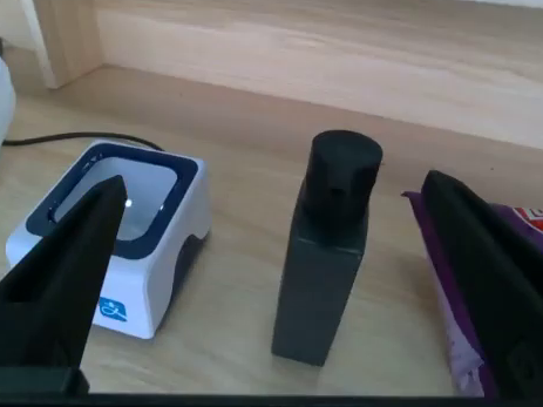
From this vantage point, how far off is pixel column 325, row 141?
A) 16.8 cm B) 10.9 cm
A) 16.8 cm

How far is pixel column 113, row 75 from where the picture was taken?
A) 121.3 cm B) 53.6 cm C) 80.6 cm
B) 53.6 cm

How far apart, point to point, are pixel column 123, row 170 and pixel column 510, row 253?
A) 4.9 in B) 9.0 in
B) 9.0 in

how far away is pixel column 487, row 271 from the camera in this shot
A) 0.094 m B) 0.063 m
A) 0.094 m

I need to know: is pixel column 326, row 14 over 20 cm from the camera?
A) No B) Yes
B) Yes

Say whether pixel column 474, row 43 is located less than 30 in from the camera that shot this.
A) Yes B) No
A) Yes

